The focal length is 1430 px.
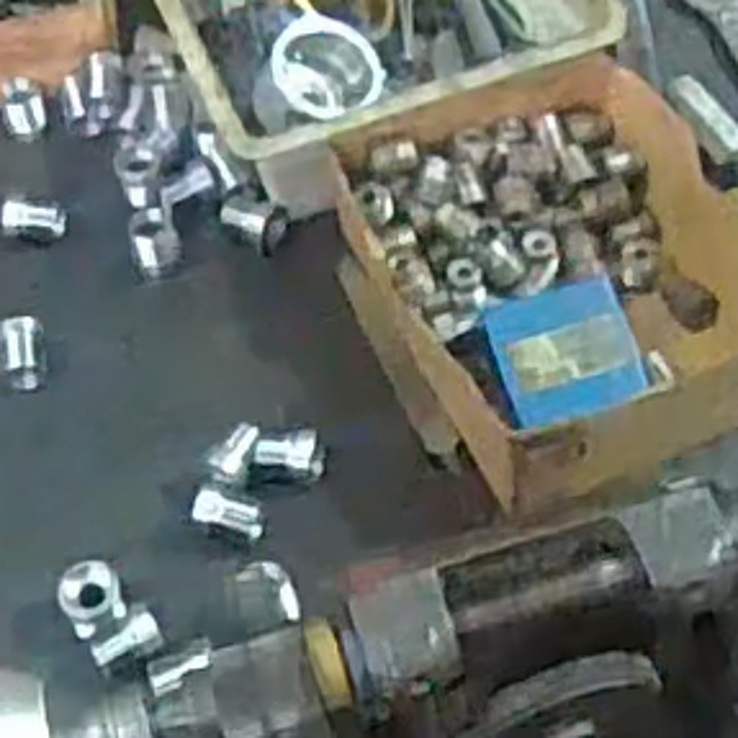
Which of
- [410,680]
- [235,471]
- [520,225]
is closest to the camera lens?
[410,680]

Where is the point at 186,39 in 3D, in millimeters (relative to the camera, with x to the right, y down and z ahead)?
(-73, -132, 564)

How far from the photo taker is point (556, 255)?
581 mm

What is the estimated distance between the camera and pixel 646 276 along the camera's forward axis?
1.880 ft

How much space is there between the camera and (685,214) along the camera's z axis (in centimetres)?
57.4

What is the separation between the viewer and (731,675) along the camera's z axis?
352 millimetres

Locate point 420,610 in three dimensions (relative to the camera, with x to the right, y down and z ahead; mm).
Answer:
(11, 53, 322)

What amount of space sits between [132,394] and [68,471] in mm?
41

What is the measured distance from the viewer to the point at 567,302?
0.544 meters

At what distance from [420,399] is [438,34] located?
0.600 feet

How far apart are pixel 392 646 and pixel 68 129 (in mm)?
392

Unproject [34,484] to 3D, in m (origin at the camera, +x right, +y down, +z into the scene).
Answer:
(-0.128, 0.044, 0.551)

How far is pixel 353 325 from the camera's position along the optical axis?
57.6 cm

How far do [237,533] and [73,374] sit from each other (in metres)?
0.113

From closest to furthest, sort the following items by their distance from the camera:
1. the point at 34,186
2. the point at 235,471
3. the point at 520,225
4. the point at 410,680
1. the point at 410,680
2. the point at 235,471
3. the point at 520,225
4. the point at 34,186

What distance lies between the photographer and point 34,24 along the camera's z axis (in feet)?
2.052

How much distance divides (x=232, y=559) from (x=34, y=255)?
0.184 m

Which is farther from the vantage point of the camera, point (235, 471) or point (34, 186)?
point (34, 186)

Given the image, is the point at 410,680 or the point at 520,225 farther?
the point at 520,225

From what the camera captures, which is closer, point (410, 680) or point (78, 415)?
point (410, 680)

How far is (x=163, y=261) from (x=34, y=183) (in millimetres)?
81

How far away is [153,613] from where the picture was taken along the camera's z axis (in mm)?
496

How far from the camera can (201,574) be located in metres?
0.509
